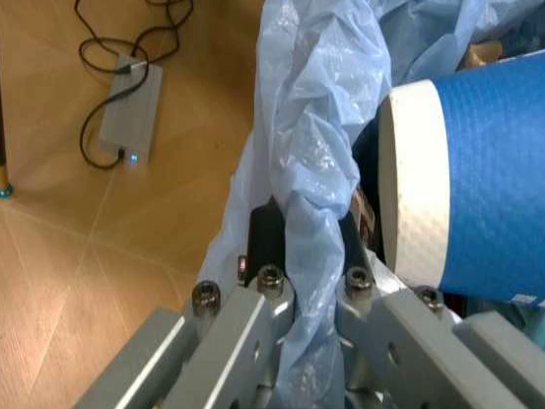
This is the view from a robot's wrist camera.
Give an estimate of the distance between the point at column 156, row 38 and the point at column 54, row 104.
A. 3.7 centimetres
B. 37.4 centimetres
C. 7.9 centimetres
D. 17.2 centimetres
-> B.
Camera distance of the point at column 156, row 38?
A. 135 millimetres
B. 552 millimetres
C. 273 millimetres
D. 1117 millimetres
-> D.
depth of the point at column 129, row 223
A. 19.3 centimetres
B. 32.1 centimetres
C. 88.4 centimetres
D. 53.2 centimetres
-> C.
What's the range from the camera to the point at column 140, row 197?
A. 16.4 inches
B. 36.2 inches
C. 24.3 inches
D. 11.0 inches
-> B.
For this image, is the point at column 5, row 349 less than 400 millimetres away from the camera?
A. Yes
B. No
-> B.
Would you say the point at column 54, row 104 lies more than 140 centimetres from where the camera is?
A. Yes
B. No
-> B.
